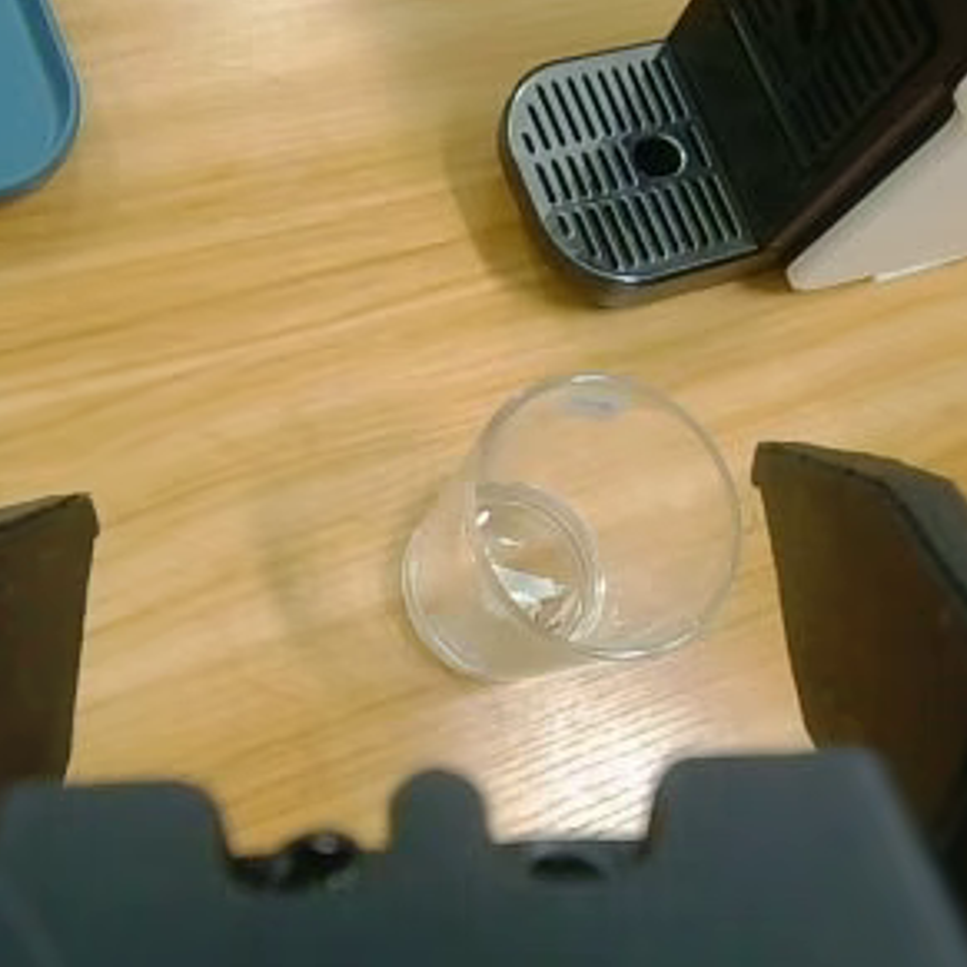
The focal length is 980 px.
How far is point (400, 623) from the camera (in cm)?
30.4
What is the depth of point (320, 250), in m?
0.325
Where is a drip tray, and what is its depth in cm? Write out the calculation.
Pixel: (609, 161)
Edges: (568, 60), (667, 288)
Size in pixels = sqrt((667 - 568)**2 + (288 - 60)**2) = 249 px
Real size ~ 8.5 cm
Depth = focal length * real size / size in pixels = 980 * 8.5 / 249 = 33.5 cm
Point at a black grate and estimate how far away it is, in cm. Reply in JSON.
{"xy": [832, 18], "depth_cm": 27.9}
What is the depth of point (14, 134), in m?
0.306
